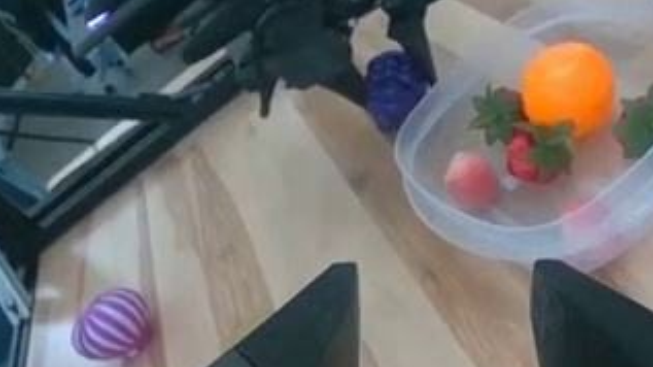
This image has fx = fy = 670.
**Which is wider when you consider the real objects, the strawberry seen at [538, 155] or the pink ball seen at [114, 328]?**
pink ball

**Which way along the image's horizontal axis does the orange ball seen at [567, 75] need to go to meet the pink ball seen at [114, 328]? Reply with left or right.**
left

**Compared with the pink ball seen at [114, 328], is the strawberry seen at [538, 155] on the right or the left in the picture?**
right

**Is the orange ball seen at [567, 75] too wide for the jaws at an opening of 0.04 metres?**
yes

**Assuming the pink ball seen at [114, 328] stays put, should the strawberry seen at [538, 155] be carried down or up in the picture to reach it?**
down

